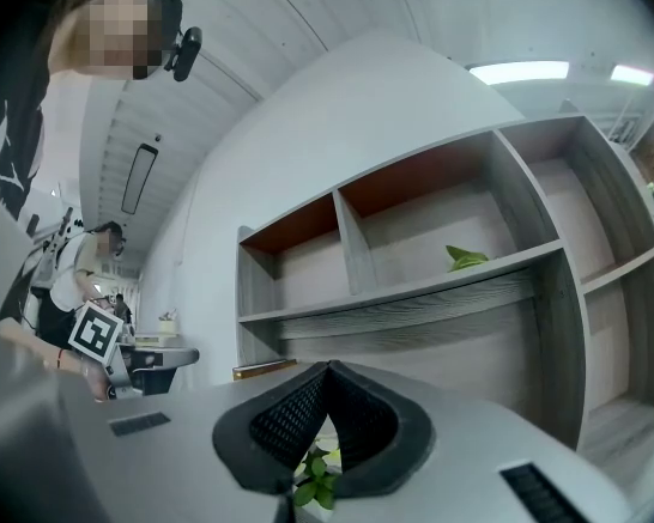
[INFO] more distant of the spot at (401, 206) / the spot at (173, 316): spot at (173, 316)
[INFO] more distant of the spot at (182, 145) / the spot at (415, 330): spot at (182, 145)
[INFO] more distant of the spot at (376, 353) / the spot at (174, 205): spot at (174, 205)
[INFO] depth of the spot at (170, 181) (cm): 175.9
